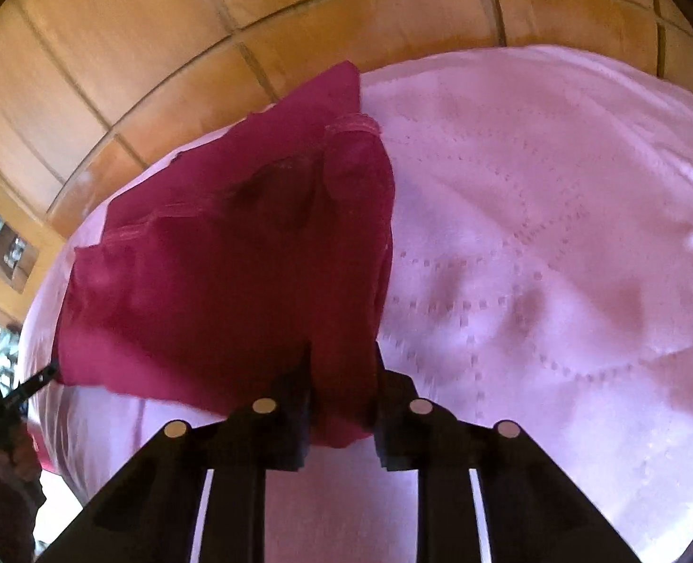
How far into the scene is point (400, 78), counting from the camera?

The camera is 27.7 cm from point (400, 78).

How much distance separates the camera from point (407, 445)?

Looks like 6.9 cm.

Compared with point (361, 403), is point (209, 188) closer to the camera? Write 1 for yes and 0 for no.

0

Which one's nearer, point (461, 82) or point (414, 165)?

Pretty sure it's point (414, 165).

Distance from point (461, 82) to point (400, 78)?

About 7.6 cm.

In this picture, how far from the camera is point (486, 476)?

The depth is 6.0 cm.

